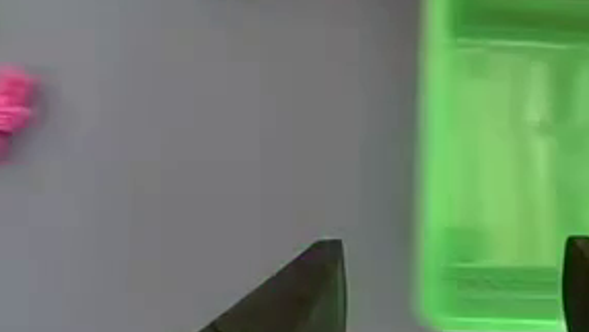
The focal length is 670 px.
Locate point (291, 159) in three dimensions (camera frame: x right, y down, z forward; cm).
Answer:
(0.0, -0.2, 24.5)

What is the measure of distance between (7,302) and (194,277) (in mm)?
64

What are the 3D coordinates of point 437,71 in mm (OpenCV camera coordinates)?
(41, -27, 189)

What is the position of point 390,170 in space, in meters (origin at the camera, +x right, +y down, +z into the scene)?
(0.036, 0.001, 0.243)

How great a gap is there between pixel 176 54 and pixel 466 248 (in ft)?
0.41

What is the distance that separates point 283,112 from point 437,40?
0.07m

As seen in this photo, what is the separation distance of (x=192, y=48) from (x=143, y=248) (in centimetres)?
7.3

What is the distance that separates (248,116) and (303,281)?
16.3cm

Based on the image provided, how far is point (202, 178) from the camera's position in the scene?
0.25m

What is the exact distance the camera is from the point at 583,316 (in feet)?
0.30

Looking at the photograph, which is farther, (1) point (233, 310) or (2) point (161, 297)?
(2) point (161, 297)

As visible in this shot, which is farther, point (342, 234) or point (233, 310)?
point (342, 234)

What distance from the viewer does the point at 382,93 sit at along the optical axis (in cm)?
24.5

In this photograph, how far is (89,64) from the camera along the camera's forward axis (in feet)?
0.82

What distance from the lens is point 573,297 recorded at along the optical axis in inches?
3.76

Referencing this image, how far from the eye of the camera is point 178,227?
246 mm

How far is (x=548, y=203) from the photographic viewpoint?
0.24 m

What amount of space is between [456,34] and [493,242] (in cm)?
7.7

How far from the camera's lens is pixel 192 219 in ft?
0.81

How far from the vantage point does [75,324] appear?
245 mm
